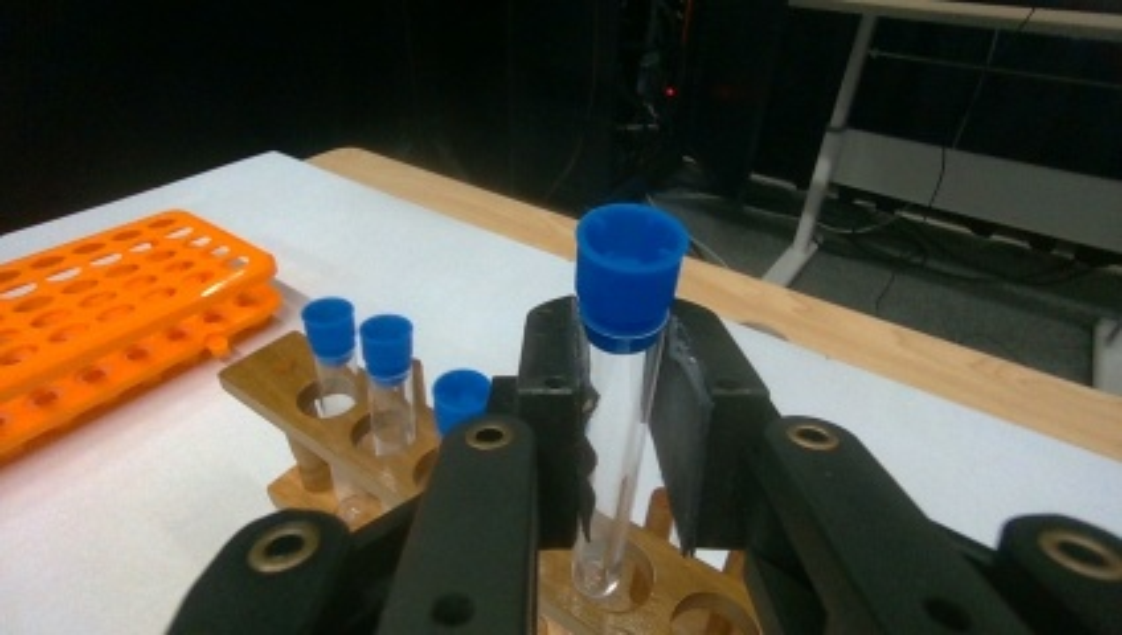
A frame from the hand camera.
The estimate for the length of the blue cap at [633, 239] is 1.9cm.
